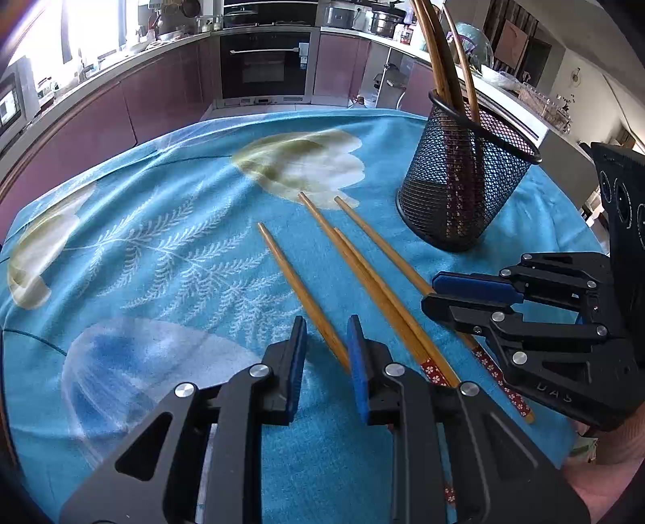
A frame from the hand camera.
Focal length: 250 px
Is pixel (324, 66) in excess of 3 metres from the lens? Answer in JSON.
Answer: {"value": false}
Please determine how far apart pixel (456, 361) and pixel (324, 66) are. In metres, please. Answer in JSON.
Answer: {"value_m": 2.338}
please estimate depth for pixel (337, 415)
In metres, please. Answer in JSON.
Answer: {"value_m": 0.106}
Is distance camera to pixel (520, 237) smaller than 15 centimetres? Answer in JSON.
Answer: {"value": false}
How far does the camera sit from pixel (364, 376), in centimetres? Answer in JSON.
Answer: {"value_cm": 7.8}
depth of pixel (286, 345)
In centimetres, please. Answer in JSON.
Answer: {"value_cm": 9.8}
